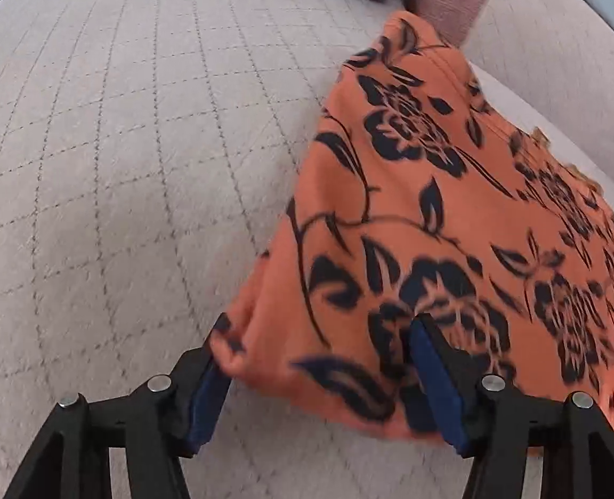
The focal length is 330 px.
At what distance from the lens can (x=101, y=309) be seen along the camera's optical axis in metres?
0.110

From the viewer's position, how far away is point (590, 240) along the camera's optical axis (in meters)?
0.204

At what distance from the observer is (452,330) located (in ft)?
0.392

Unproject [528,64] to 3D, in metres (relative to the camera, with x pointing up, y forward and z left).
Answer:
(0.269, 0.341, -0.324)

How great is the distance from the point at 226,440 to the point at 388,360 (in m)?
0.066

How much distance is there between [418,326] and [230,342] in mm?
61

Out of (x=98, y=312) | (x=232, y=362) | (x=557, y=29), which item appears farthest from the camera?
(x=557, y=29)

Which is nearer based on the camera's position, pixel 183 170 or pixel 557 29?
pixel 183 170

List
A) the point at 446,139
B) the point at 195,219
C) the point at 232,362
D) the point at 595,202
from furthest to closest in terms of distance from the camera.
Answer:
the point at 595,202
the point at 446,139
the point at 195,219
the point at 232,362

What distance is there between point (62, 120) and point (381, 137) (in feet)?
0.596

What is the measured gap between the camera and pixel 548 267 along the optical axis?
0.162m

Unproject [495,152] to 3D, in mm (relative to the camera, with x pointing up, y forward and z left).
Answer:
(70, 203, -137)

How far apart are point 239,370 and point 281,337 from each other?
0.016 meters

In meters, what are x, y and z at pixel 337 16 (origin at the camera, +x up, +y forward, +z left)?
(0.242, 0.278, -0.029)

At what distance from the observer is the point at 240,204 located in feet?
0.491

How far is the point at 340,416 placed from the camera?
9.7 cm

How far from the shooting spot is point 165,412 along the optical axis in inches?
2.71

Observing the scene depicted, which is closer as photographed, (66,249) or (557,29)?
(66,249)

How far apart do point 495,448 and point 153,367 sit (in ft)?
0.367

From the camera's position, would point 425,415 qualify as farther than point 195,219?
No

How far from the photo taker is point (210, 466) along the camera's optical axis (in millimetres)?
97

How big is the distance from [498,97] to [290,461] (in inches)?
16.29

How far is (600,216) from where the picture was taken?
232 mm
